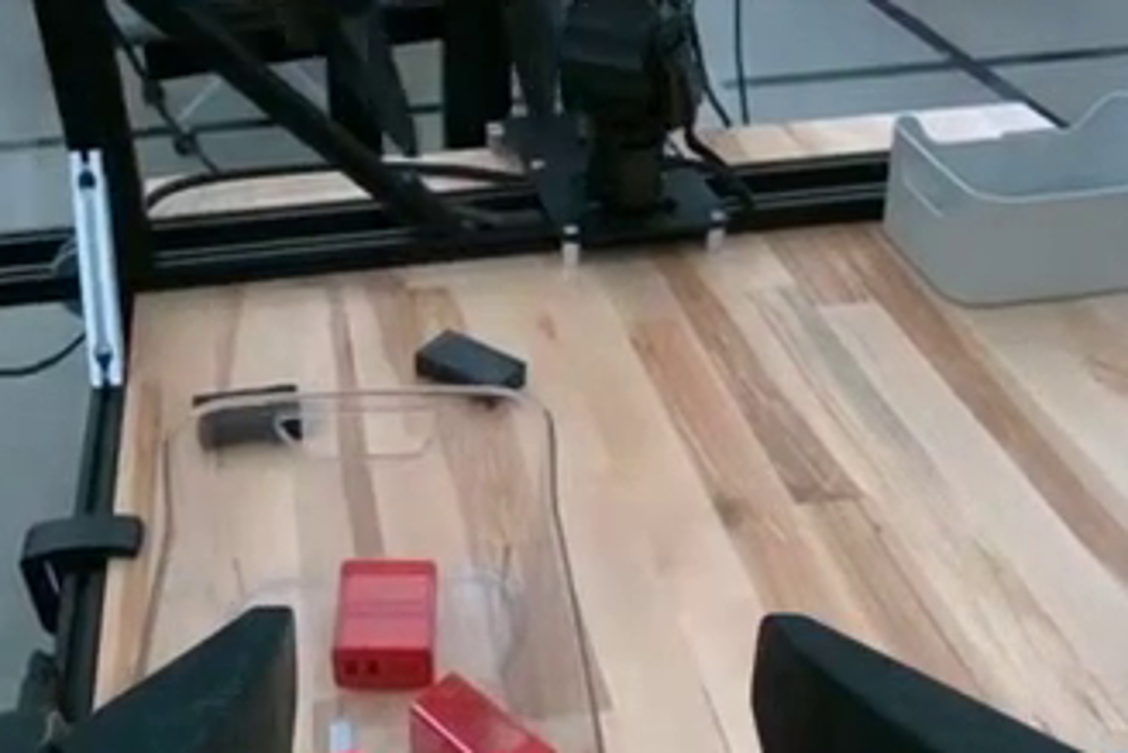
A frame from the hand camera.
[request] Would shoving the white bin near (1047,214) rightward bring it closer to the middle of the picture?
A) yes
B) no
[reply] B)
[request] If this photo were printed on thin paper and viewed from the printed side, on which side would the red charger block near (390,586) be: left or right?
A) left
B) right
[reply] A)
